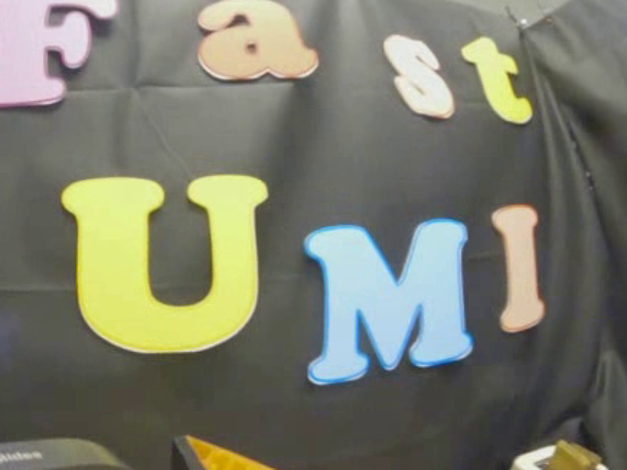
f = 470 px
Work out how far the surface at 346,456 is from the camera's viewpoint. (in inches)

about 34.3 inches

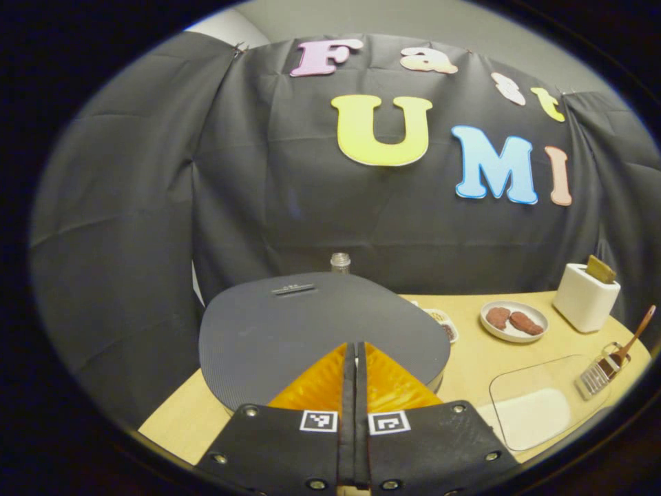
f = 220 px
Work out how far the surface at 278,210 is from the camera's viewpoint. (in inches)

about 28.8 inches

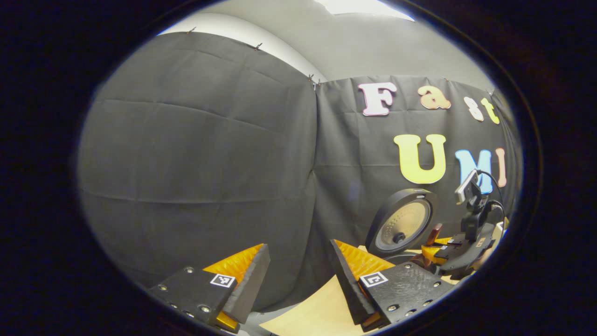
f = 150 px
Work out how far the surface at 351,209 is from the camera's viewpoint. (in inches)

about 35.2 inches

